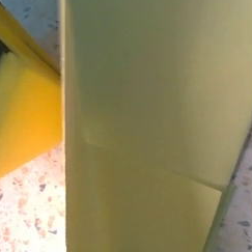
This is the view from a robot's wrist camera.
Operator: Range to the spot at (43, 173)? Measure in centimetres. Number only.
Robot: 12.6
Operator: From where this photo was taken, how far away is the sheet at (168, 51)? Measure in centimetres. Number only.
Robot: 11.2
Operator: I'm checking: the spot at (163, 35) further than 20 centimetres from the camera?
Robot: no
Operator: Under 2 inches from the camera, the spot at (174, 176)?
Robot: no
